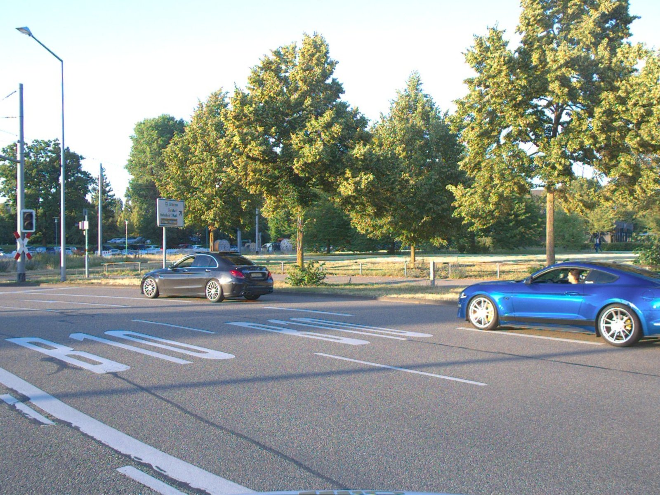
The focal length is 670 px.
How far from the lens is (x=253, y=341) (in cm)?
1081

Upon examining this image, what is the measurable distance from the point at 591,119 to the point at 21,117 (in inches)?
962

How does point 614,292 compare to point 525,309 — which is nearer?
point 614,292

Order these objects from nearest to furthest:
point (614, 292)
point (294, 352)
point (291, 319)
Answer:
point (294, 352) < point (614, 292) < point (291, 319)

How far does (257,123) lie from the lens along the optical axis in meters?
24.3

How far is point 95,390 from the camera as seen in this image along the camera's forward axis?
7.04 m

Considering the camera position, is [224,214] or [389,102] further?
[224,214]

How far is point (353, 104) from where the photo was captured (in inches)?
1017

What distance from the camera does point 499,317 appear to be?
13.0 meters

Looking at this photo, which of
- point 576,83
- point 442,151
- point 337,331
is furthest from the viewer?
point 442,151

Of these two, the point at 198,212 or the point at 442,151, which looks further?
the point at 198,212

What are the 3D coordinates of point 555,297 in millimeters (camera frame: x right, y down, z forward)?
(4058, 854, 12057)

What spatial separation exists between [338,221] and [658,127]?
175 feet

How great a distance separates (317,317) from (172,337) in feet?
14.2

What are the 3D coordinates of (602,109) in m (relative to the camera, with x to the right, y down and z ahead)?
(7.04, -3.41, 17.36)

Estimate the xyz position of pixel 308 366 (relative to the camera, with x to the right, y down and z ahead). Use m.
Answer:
(-0.28, 1.47, 8.66)

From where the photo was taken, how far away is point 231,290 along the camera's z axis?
62.7 feet

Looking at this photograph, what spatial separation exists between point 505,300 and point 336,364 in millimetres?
5350

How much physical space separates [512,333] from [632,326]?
2.05 meters

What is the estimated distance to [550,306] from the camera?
12111 millimetres

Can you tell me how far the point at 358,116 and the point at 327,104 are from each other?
1280 mm

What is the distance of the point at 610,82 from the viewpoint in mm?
17797

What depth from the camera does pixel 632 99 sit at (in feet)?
56.3
